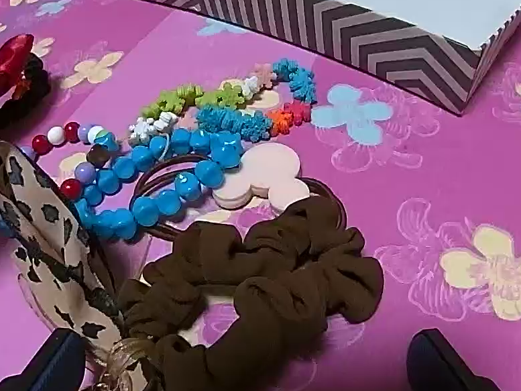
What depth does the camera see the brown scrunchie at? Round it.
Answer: 12 cm from the camera.
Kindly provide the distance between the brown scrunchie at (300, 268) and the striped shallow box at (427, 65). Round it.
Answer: That's roughly 12 cm.
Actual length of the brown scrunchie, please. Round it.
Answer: Estimated 7 cm.
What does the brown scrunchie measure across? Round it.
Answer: I'd estimate 5 cm.
